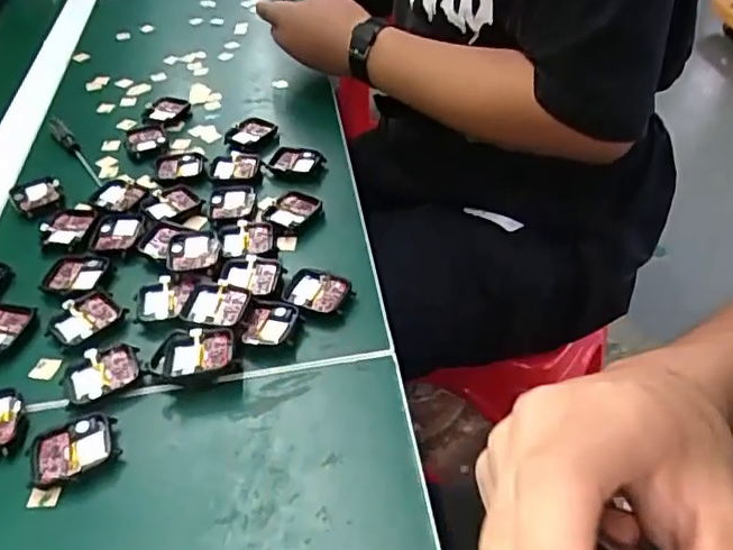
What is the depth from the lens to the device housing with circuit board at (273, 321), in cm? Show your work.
Edge pixels: (241, 324), (298, 323)
Real size across the view ≈ 3.8 cm
Size in the image = √((298 - 241)² + (324 - 323)²) = 57 px
Focal length ≈ 640 px
Distance from the camera = focal length · real size / size in the image = 640 · 3.8 / 57 = 42.7 cm
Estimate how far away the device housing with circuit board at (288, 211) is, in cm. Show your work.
Edge pixels: (263, 211), (322, 211)
Real size across the view ≈ 4.8 cm
Size in the image = 322 - 263 = 59 px
Distance from the camera = focal length · real size / size in the image = 640 · 4.8 / 59 = 52.1 cm
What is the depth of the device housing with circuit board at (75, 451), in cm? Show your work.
Edge pixels: (30, 469), (116, 432)
Real size across the view ≈ 5.3 cm
Size in the image = √((116 - 30)² + (469 - 432)²) = 94 px
Distance from the camera = focal length · real size / size in the image = 640 · 5.3 / 94 = 36.1 cm
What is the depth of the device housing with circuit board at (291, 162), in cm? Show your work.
Edge pixels: (268, 159), (325, 163)
Real size across the view ≈ 5.1 cm
Size in the image = √((325 - 268)² + (163 - 159)²) = 57 px
Distance from the camera = focal length · real size / size in the image = 640 · 5.1 / 57 = 57.3 cm
